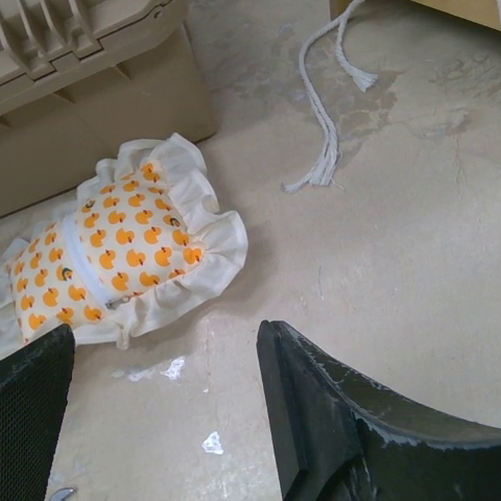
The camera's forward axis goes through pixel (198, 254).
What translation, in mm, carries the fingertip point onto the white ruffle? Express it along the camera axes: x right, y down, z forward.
[-26, 20, 219]
